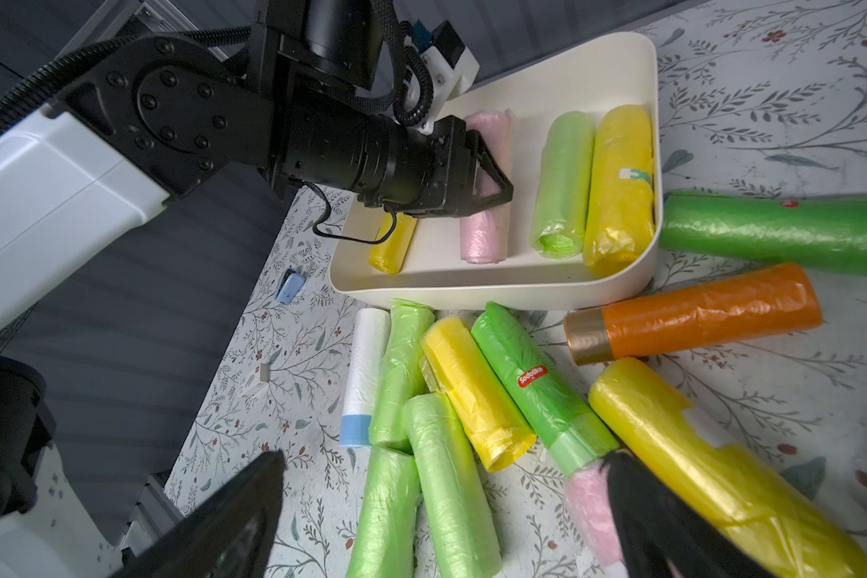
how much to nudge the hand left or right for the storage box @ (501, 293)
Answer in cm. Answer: Roughly 4.5 centimetres to the right.
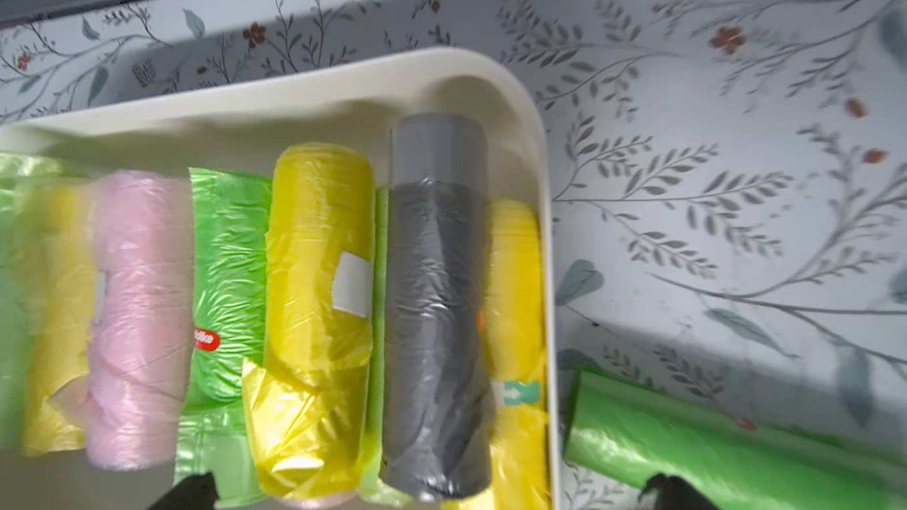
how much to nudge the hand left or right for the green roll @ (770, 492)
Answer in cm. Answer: Roughly 13.7 centimetres to the right.
